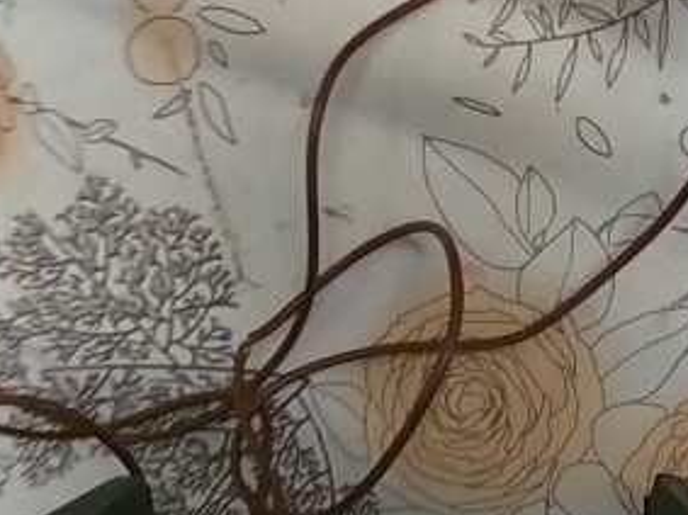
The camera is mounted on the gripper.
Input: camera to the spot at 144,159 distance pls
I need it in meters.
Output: 0.167 m.
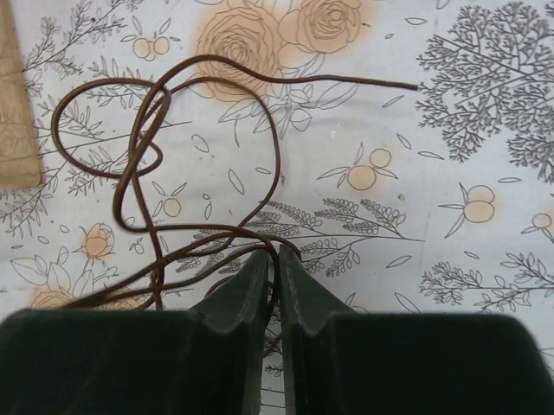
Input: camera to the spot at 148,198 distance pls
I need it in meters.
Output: 0.166 m.
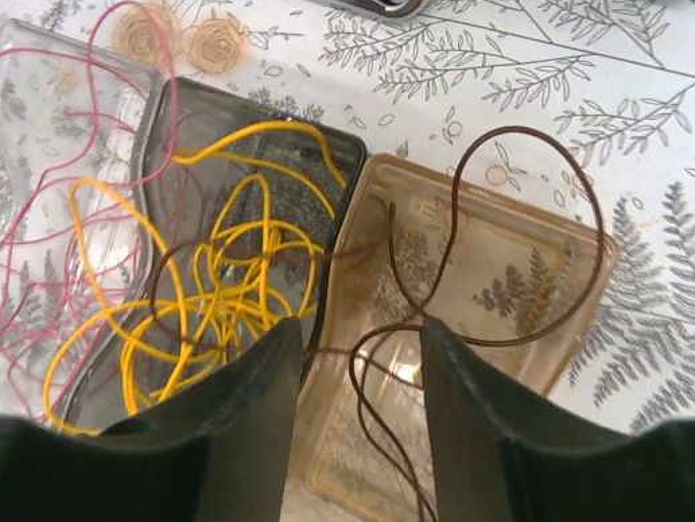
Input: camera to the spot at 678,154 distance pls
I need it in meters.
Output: 0.197 m.
